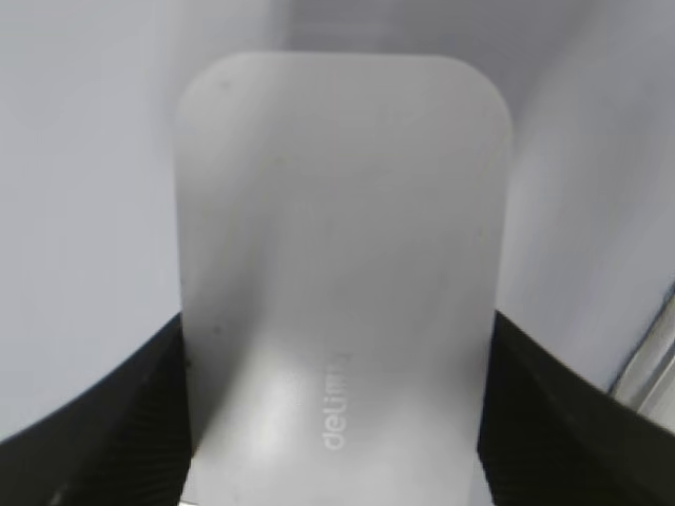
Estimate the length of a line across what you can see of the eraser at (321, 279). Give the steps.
Physical size ≈ 5.9 cm
Edges: (180, 279), (496, 279)
Size in the image = 496 - 180 = 316 px
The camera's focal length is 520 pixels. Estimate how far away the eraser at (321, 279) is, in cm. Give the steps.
Depth = focal length * physical size / size in the image = 520 * 5.9 / 316 = 9.7 cm
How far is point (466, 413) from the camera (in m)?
0.103
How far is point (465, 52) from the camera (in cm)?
16.4
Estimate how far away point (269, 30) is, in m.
0.166
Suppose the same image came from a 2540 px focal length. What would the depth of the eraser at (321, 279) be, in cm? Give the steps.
Depth = focal length * physical size / size in the image = 2540 * 5.9 / 316 = 47.4 cm
